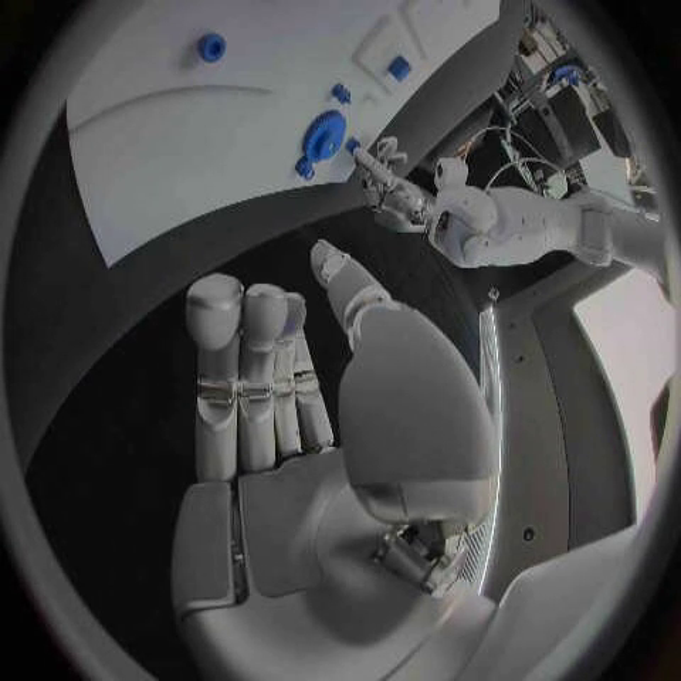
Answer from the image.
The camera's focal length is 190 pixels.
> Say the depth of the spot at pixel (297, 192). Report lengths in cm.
It's about 27 cm away.
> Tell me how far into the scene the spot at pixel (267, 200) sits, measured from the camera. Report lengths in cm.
The camera is 23 cm from the spot at pixel (267, 200).
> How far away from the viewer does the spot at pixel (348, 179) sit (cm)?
Roughly 35 cm.
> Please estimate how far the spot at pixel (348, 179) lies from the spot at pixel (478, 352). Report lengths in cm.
Roughly 212 cm in a straight line.
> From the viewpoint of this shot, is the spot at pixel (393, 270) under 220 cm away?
Yep
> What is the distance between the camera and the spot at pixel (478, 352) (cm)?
About 174 cm.
